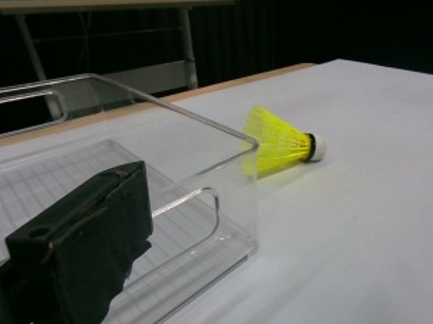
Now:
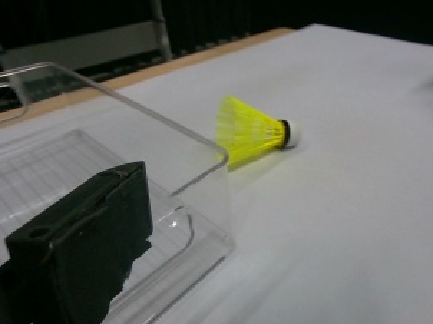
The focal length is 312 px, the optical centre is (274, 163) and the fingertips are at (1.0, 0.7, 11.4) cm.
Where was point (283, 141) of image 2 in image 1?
[308, 153]
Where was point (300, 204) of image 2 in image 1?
[325, 212]
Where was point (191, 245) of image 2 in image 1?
[212, 243]
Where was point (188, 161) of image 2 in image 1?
[216, 158]
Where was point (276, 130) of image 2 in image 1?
[302, 142]
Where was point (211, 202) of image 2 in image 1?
[236, 205]
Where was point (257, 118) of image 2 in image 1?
[284, 128]
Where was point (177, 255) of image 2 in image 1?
[196, 252]
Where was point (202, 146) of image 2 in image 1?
[232, 139]
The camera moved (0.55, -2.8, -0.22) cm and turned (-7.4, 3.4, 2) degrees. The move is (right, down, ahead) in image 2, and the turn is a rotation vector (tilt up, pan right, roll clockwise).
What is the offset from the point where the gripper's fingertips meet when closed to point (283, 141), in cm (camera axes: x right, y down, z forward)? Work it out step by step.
In image 1: (308, 153)
Lens distortion: small
Without the rotation = (308, 153) rotated by (7.4, -3.4, -2) degrees = (289, 112)
Disparity in y = 112 - 141 = -29 px
Pixels from centre = 112 - 163 = -51 px
Depth = (focal length * move down - pixels from centre * move ahead) / disparity = (312 * (-2.8) - (-51) * (-0.22)) / (-29) = (-873.6 - 11.22) / (-29) = -884.82 / (-29) = 30.5 cm
Right of the camera = (x - centre x) * depth / focal length = (283 - 274) * 30.5 / 312 = 0.9 cm
Down from the camera = (y - centre y) * depth / focal length = (141 - 163) * 30.5 / 312 = -2.2 cm
Offset = (right, down, depth) - fingertips = (0.9, -2.2, 30.5) - (1.0, 0.7, 11.4) = (-0.1, -2.9, 19.1) cm
Between the fingers? no
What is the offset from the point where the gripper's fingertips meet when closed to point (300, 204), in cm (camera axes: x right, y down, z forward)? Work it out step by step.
In image 1: (325, 212)
Lens distortion: small
Without the rotation = (325, 212) rotated by (7.4, -3.4, -2) degrees = (307, 170)
Disparity in y = 170 - 204 = -34 px
Pixels from centre = 170 - 163 = 7 px
Depth = (focal length * move down - pixels from centre * move ahead) / disparity = (312 * (-2.8) - 7 * (-0.22)) / (-34) = (-873.6 - (-1.54)) / (-34) = -872.06 / (-34) = 25.6 cm
Right of the camera = (x - centre x) * depth / focal length = (300 - 274) * 25.6 / 312 = 2.1 cm
Down from the camera = (y - centre y) * depth / focal length = (204 - 163) * 25.6 / 312 = 3.4 cm
Offset = (right, down, depth) - fingertips = (2.1, 3.4, 25.6) - (1.0, 0.7, 11.4) = (1.1, 2.7, 14.2) cm
Between the fingers? no
